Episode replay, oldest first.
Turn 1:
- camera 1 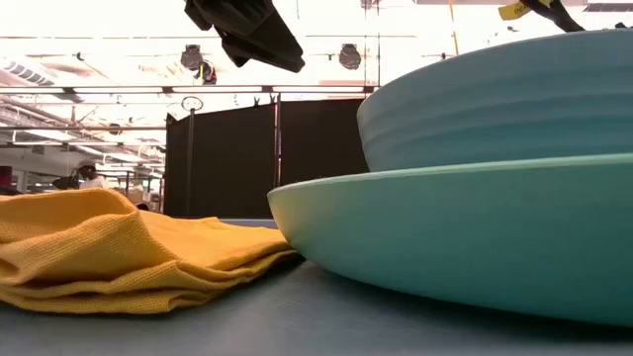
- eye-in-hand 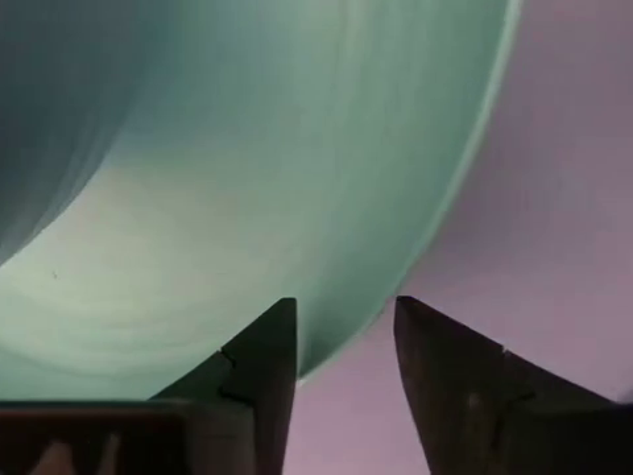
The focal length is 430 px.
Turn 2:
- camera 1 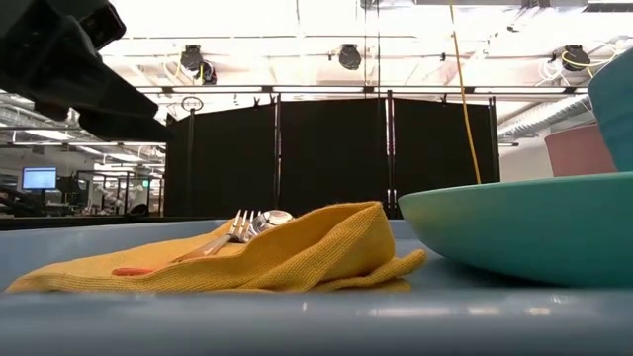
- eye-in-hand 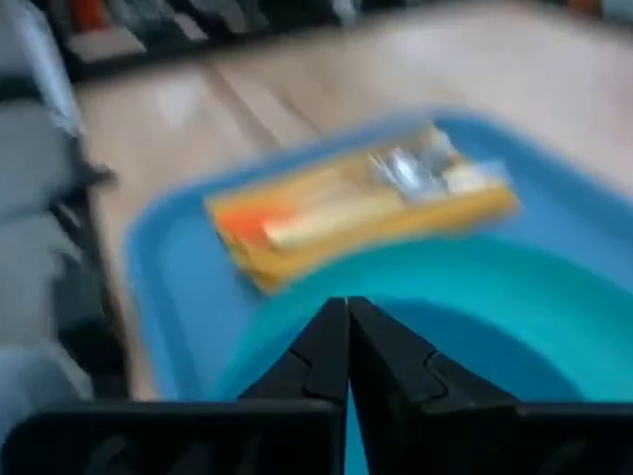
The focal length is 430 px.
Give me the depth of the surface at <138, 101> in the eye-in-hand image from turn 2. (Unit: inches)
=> 22.0 inches
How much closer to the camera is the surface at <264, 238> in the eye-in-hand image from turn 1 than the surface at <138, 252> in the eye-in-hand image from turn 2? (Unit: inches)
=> 8.0 inches
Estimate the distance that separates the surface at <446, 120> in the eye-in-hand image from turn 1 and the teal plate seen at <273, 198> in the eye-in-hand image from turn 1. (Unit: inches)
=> 1.9 inches
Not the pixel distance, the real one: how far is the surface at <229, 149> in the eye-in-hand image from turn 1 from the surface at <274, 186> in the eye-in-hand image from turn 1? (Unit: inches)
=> 0.6 inches
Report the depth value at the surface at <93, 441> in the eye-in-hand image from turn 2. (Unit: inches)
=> 1.4 inches
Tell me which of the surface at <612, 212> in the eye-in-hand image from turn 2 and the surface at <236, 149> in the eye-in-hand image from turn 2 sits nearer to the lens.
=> the surface at <612, 212> in the eye-in-hand image from turn 2
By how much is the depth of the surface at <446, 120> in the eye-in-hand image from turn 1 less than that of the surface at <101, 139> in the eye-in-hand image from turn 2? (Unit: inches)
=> 14.9 inches
